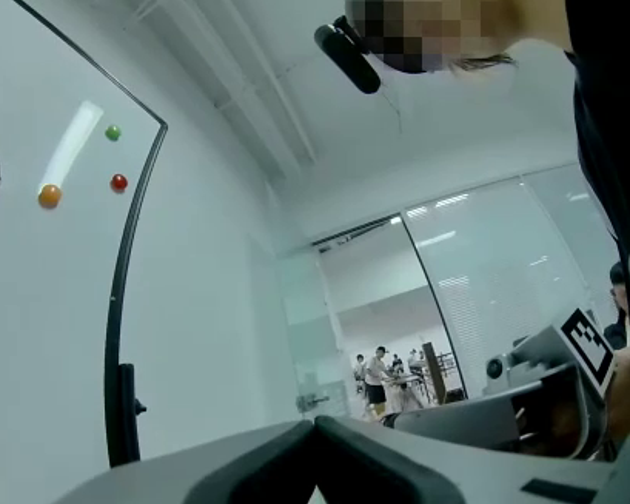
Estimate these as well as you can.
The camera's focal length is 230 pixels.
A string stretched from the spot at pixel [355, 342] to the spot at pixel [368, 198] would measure 230 centimetres.
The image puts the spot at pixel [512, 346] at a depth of 118 centimetres.
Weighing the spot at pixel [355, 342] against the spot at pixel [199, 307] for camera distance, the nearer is the spot at pixel [199, 307].
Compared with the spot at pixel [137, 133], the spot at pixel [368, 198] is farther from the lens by 165 centimetres.
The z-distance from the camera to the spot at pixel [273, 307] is 153 centimetres.
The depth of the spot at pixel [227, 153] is 175 centimetres.
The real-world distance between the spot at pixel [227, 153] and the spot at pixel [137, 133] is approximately 150 centimetres.
